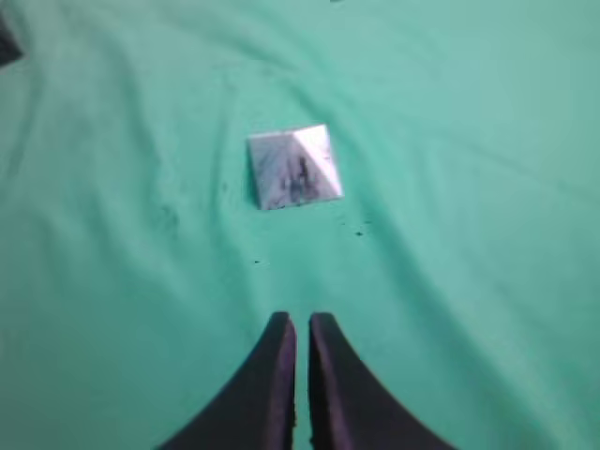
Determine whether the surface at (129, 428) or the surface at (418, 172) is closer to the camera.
the surface at (129, 428)

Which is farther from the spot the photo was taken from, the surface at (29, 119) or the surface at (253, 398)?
the surface at (29, 119)

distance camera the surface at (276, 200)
0.342 m

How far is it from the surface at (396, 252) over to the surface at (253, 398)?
0.275 m

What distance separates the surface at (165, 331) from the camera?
0.308 m

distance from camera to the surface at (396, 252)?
0.341 m

